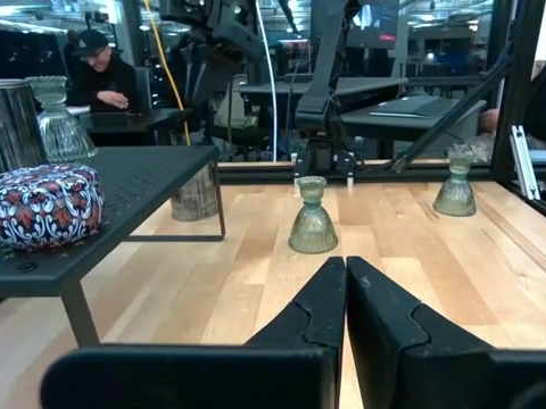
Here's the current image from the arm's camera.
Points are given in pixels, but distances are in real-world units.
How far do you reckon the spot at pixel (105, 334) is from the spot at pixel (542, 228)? about 23.5 in
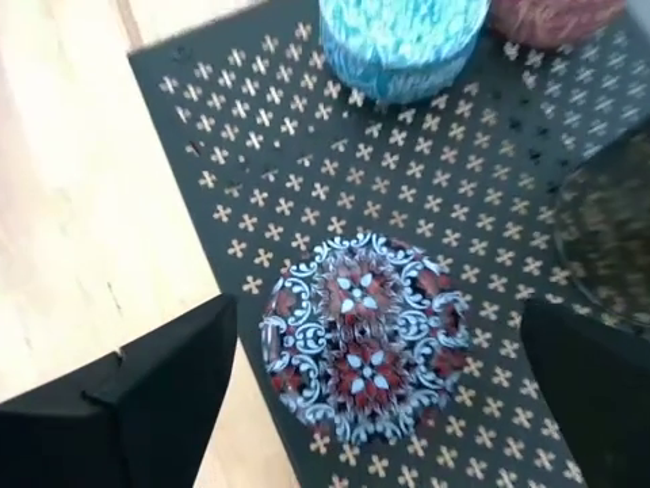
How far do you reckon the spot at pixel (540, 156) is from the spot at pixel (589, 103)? about 1.3 in
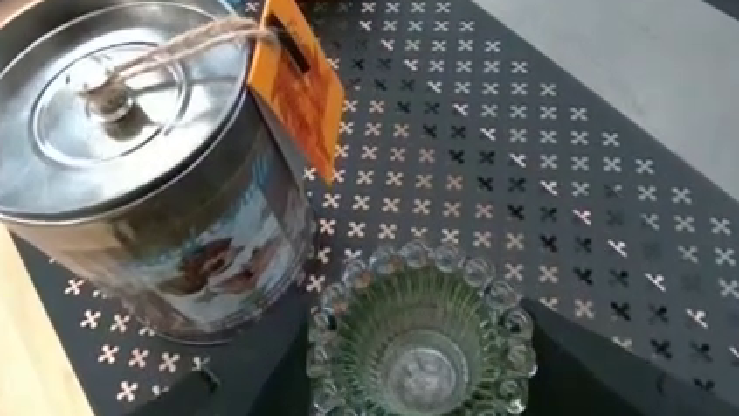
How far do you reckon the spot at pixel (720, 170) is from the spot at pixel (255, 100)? about 54.0 in
